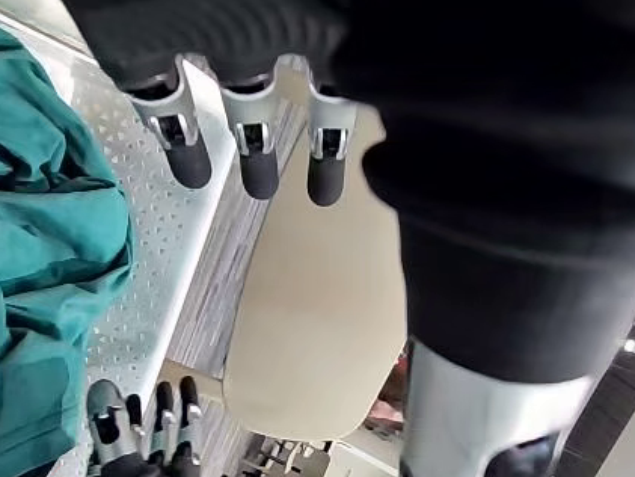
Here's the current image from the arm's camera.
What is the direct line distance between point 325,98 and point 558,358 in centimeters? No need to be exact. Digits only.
10
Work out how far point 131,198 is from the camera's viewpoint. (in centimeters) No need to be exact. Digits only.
36
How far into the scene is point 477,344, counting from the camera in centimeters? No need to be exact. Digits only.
7
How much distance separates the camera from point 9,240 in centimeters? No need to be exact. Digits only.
23
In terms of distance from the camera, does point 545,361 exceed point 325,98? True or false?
False.
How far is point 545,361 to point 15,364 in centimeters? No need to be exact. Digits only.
25
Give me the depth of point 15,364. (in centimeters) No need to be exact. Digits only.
23
